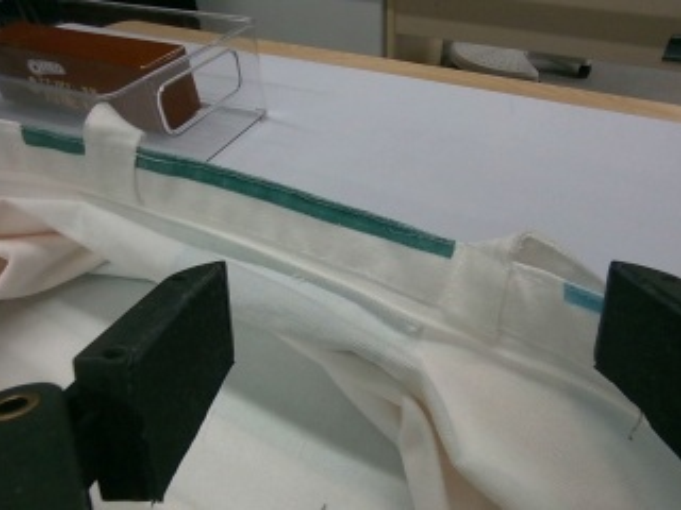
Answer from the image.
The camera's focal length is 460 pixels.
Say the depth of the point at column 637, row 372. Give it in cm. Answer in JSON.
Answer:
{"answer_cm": 8.5}
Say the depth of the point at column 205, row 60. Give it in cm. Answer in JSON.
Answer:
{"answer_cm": 31.9}
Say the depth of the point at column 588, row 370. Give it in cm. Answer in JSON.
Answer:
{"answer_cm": 14.2}
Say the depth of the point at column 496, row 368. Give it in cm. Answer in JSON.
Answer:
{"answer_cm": 15.8}
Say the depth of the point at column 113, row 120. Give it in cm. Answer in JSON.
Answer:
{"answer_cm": 21.7}
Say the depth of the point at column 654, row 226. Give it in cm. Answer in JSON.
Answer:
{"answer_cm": 27.0}
